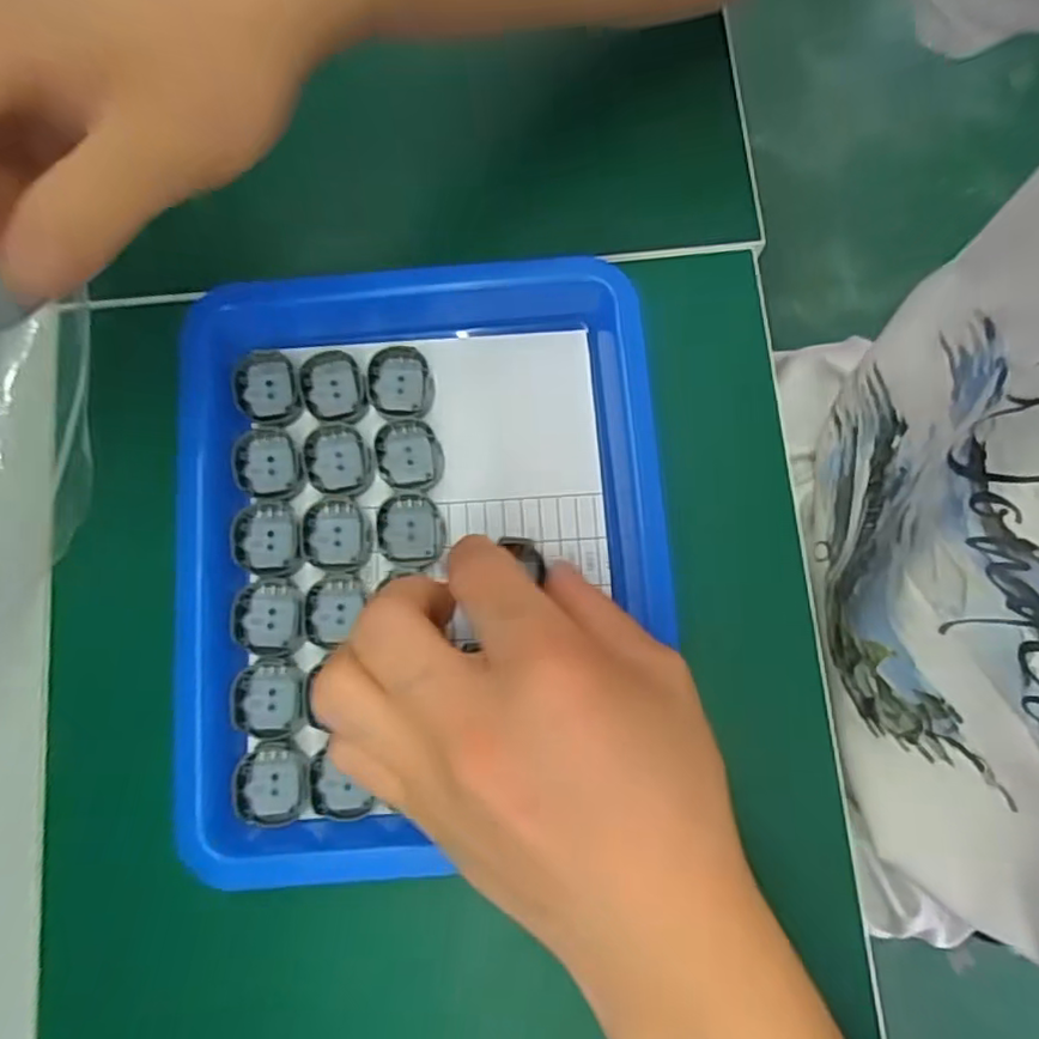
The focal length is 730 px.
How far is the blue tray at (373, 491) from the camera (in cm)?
28.0
